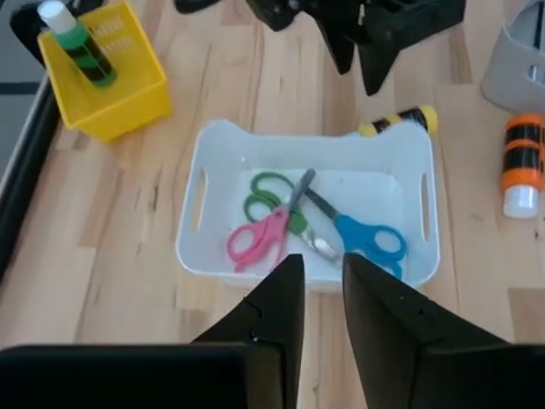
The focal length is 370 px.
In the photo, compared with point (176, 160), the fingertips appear lower.
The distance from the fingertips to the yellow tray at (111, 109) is 354 mm.
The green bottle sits 436 mm from the gripper's fingertips.
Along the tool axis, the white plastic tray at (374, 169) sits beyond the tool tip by 266 mm.
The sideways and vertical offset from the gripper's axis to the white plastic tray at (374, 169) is 69 mm right and 35 mm down.
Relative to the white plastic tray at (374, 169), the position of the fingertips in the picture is lower.
